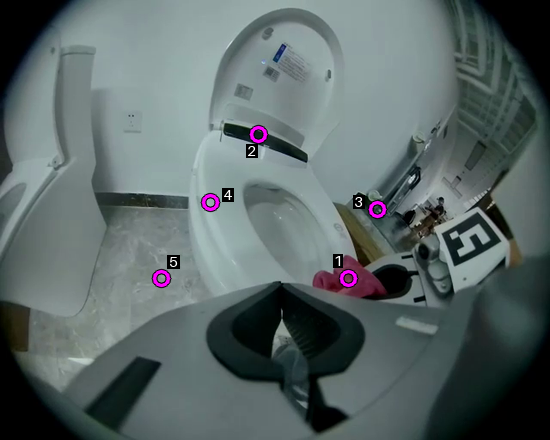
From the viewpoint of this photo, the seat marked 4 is 18.9 cm away.
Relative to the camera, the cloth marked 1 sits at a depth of 12.7 cm.
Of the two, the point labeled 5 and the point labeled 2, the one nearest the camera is the point labeled 2.
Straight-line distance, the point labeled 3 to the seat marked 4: 153.7 cm.
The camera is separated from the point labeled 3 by 117.1 cm.
